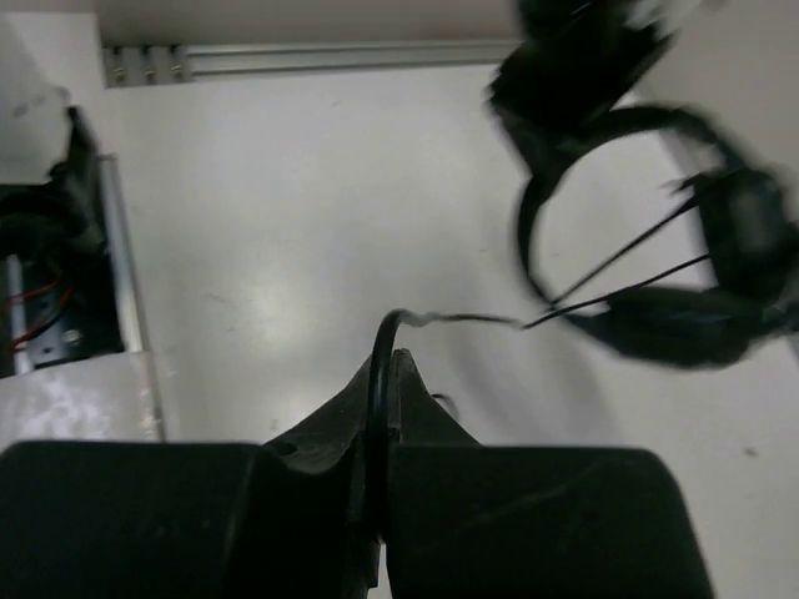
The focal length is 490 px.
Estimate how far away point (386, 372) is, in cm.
11.9
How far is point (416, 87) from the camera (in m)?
0.619
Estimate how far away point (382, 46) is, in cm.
64.5
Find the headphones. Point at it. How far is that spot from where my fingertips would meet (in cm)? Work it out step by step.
Where the fingertips would meet: pixel (391, 359), depth ≈ 14.9 cm
Headphones: pixel (669, 325), depth ≈ 28.4 cm
Forward = object depth - fingertip depth = 28.4 - 14.9 = 13.5 cm
Right of the fingertips ≈ 15.7 cm
Down from the fingertips ≈ -0.2 cm
Straight-line distance = √(forward² + right² + down²) = √(13.5² + 15.7² + (-0.2)²) = 20.7 cm
